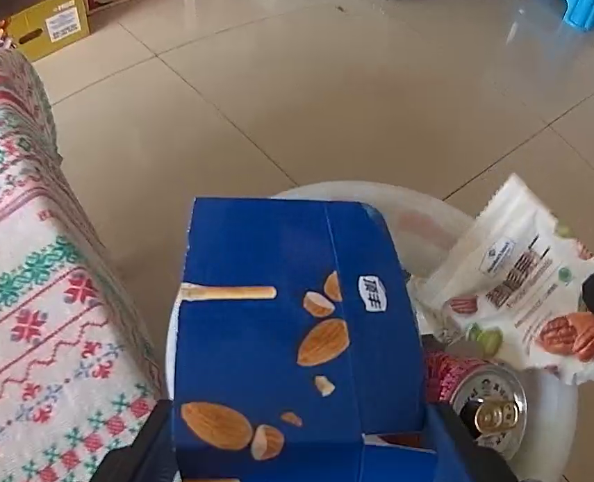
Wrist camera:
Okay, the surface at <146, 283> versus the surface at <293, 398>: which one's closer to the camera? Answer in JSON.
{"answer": "surface at <293, 398>"}
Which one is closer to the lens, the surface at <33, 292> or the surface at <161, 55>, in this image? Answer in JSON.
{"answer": "surface at <33, 292>"}
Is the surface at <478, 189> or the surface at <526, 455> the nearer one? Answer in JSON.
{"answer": "surface at <526, 455>"}
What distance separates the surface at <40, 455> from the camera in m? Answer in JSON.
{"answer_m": 0.118}
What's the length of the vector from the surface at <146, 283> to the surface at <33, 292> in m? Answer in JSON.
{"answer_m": 0.362}
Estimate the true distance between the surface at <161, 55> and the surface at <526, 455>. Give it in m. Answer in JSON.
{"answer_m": 0.873}
